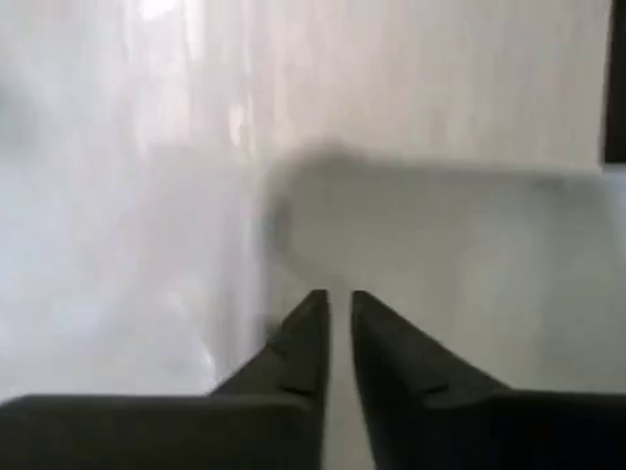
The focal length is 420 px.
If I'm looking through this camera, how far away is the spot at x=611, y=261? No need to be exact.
roughly 10 in
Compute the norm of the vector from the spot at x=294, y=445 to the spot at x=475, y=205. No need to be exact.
roughly 8 in
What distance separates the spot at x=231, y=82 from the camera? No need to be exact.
roughly 7 in
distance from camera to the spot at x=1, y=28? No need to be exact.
roughly 6 in
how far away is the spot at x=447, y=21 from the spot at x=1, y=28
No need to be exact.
roughly 7 in
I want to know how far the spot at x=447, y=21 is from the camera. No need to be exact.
roughly 8 in
